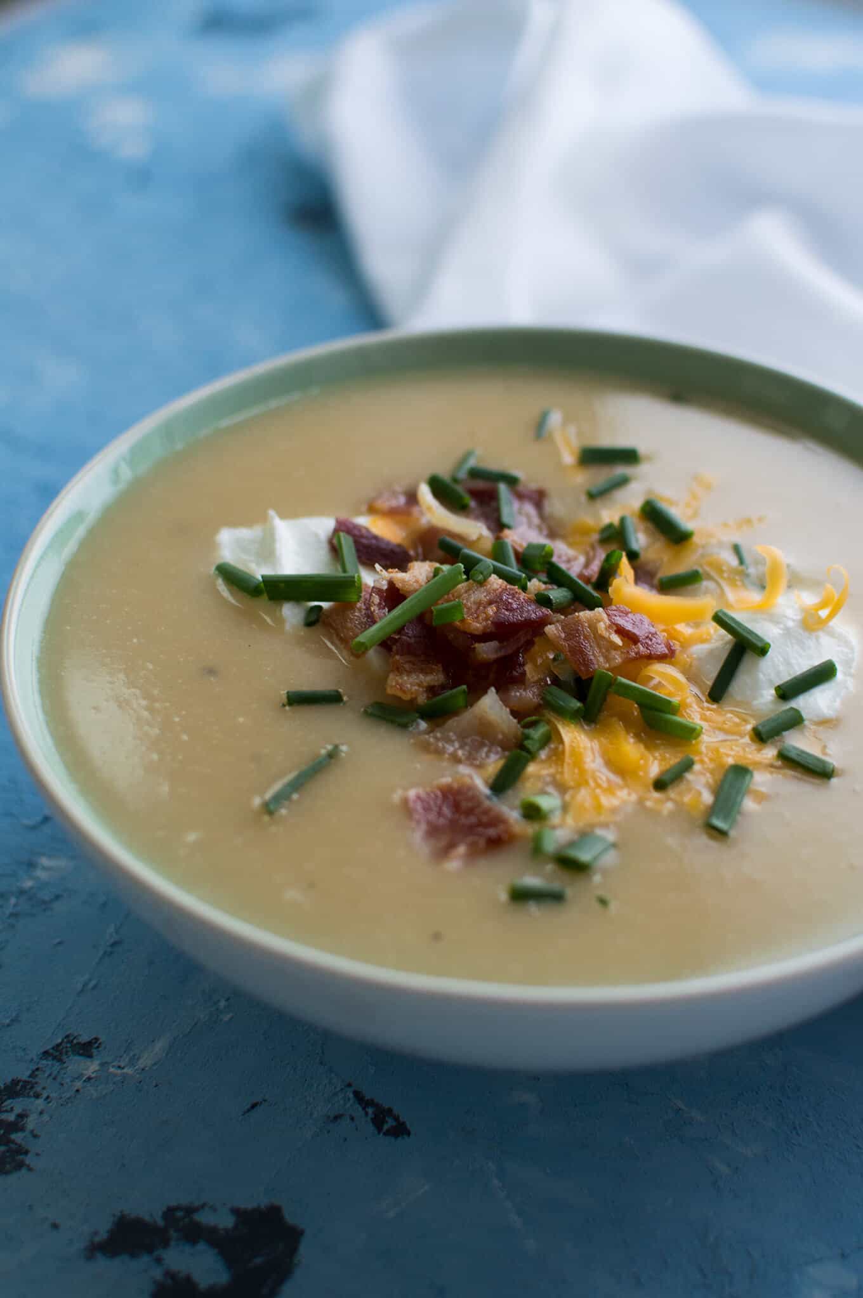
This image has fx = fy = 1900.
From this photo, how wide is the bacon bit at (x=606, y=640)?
Around 0.4 inches.

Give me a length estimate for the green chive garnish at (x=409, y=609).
Around 0.9 inches.

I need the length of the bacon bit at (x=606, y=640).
Around 0.8 inches.

